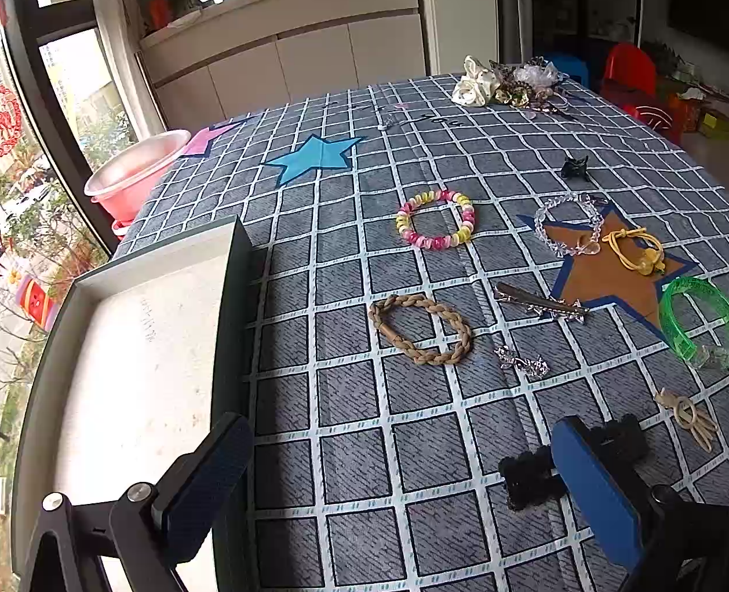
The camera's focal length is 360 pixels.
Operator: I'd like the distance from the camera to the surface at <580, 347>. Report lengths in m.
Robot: 0.183 metres
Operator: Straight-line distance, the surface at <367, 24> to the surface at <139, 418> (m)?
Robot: 1.479 metres
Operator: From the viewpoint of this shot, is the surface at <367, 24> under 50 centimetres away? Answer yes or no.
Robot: no
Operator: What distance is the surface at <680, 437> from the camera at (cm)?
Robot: 12.9 centimetres
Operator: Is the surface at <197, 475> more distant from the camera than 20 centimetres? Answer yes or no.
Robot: no
